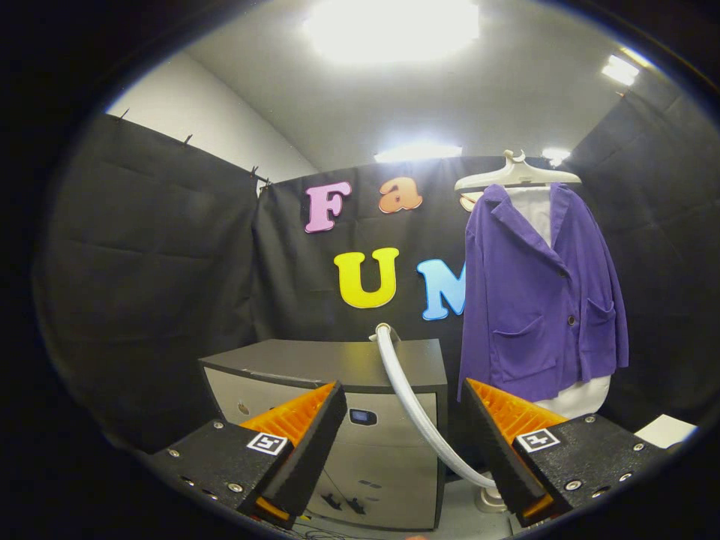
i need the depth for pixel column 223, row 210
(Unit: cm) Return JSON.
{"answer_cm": 110.1}

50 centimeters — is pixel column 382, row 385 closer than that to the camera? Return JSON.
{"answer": true}

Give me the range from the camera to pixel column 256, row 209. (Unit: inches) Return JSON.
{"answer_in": 52.3}

